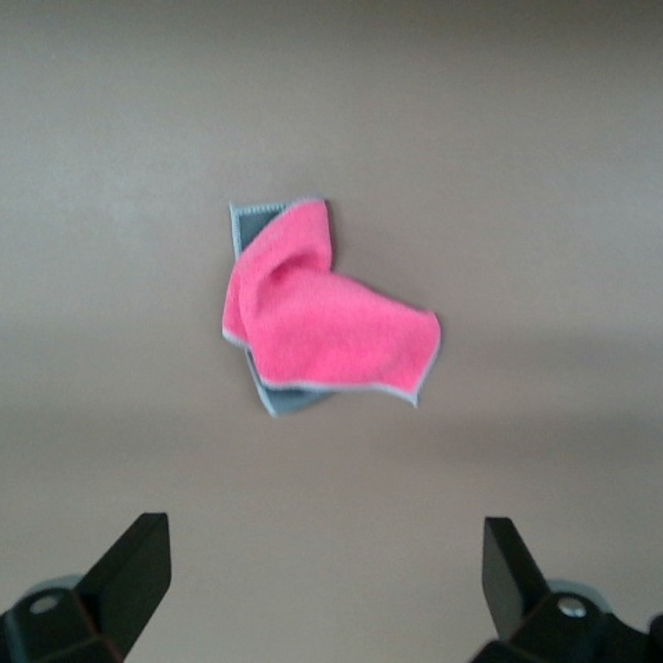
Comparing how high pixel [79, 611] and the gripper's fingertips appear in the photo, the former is lower.
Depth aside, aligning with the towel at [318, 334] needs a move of 2.5 cm left and 2.8 cm up.
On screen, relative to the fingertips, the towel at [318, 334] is higher.
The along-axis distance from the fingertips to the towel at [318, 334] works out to 27.1 cm.
